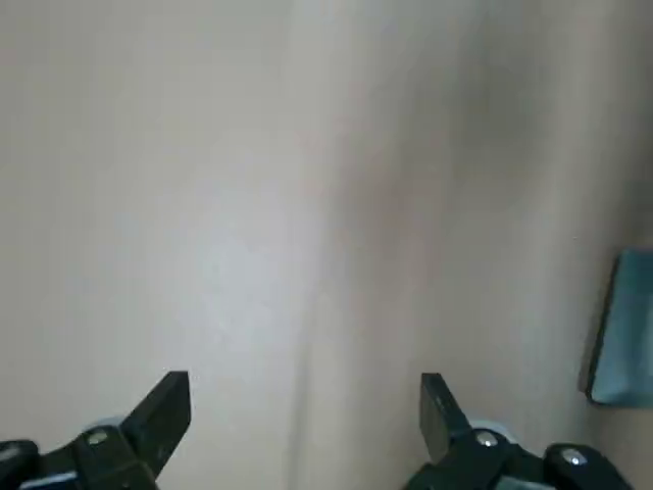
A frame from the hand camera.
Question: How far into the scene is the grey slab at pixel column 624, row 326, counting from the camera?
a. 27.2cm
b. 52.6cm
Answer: b.

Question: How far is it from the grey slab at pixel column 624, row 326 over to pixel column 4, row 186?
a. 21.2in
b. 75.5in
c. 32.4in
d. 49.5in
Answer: c.

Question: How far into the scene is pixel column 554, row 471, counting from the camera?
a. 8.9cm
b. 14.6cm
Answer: a.

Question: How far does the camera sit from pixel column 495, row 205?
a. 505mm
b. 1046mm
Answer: a.

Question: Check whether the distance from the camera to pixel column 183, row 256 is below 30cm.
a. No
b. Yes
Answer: a.

